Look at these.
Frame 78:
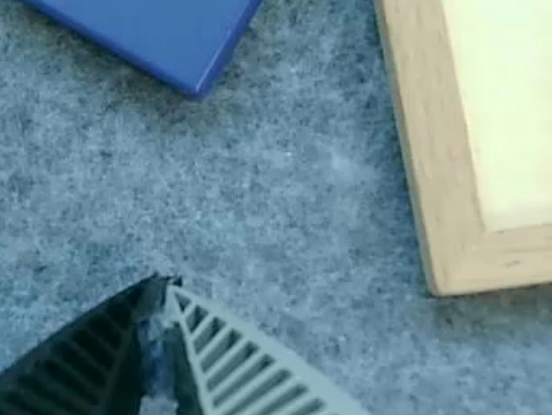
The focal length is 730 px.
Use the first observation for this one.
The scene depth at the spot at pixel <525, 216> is 13 cm.
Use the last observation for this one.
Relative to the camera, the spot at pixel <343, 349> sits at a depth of 13 cm.
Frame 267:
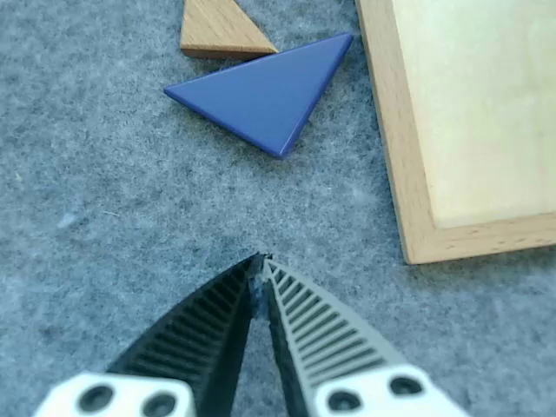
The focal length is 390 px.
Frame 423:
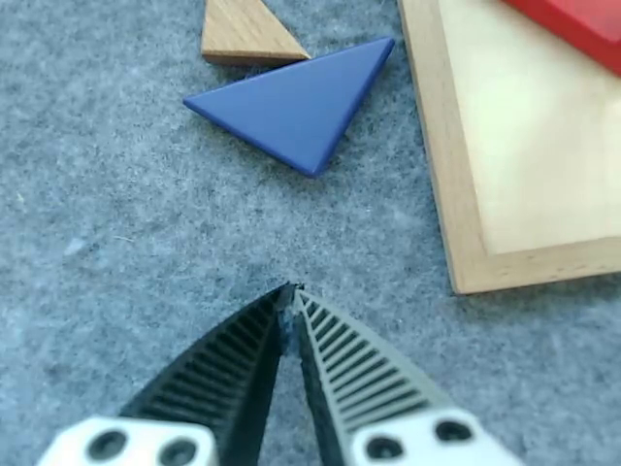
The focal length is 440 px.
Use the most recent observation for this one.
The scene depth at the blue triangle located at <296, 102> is 13 cm.
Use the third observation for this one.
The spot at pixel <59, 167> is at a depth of 14 cm.
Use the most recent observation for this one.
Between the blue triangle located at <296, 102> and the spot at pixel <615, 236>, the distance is 9 cm.
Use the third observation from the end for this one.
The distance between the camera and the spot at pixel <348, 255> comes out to 13 cm.
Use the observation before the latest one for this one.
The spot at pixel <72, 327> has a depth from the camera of 14 cm.
